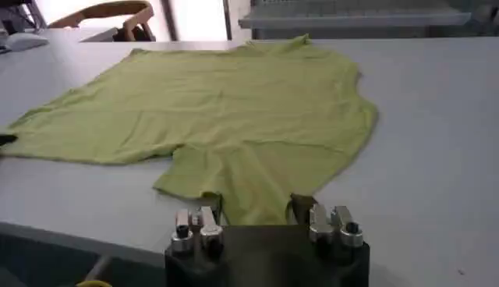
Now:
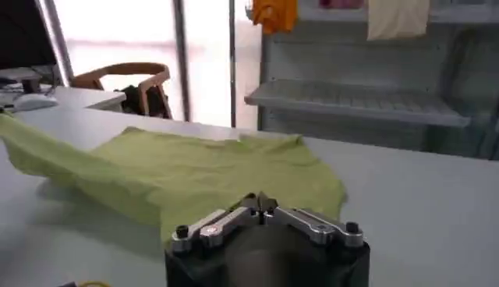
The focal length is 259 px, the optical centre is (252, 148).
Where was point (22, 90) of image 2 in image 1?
[6, 34]
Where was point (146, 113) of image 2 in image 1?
hidden
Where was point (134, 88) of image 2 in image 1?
[119, 29]
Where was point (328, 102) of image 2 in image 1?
[326, 15]
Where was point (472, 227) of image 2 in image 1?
[477, 81]
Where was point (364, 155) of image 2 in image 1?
[371, 45]
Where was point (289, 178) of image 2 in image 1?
[305, 68]
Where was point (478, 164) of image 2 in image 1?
[482, 39]
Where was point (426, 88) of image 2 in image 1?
out of view
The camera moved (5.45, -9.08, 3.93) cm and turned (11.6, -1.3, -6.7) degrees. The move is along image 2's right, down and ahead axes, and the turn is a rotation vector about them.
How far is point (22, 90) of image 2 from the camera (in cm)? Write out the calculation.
Match in image 1: (6, 34)
Lens distortion: small
Corrected for the turn = (6, 34) rotated by (-11.6, 1.3, 6.7) degrees = (45, 69)
Disparity in x = 45 - 22 = 23 px
Pixels from centre = 45 - 252 = -207 px
Depth = (focal length * move right - pixels from centre * move ahead) / disparity = (259 * 5.45 - (-207) * 3.93) / 23 = (1411.55 - (-813.51)) / 23 = 2225.06 / 23 = 96.7 cm
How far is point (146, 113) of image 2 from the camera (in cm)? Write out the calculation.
Match in image 1: hidden, so can't triangulate
Depth ≈ 160.2 cm
